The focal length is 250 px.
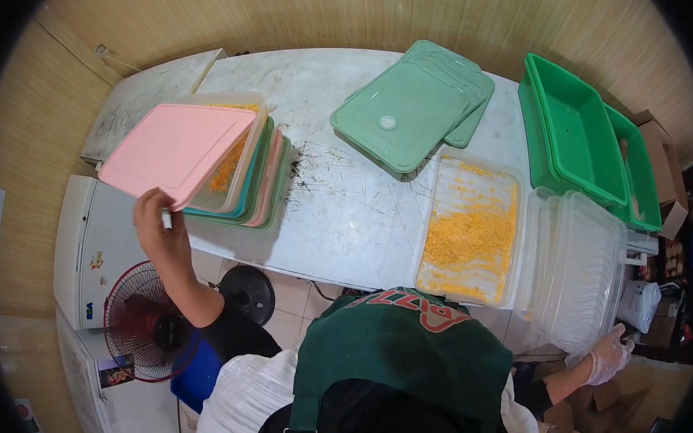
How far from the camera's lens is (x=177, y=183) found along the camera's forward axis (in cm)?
26.0

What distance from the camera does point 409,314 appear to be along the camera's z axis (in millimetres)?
245

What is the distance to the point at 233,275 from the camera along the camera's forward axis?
1365mm

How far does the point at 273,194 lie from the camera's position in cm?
48.6

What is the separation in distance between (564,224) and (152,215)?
0.665m

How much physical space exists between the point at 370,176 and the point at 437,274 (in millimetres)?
249

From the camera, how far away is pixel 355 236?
501 millimetres

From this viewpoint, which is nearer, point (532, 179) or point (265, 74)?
point (532, 179)

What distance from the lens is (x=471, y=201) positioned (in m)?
0.487

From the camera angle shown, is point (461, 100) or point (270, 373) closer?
point (270, 373)

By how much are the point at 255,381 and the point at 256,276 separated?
126.3 cm

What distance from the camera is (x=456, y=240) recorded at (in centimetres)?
45.1

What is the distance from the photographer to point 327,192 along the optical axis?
52.6 cm

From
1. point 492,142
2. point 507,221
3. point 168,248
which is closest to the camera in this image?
point 168,248

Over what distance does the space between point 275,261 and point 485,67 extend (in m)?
0.931

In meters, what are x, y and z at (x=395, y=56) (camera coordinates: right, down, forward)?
(0.146, -0.478, 0.609)

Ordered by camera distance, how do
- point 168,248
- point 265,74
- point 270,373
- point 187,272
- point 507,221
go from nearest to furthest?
point 270,373, point 168,248, point 187,272, point 507,221, point 265,74

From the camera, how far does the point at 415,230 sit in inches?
19.30

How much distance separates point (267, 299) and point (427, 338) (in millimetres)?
1261

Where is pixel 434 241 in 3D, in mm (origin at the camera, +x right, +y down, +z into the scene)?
(174, 48, 464)

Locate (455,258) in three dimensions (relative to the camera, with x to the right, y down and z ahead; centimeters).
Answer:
(21.8, 8.3, 45.4)

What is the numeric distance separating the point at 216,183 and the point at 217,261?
4.211 feet
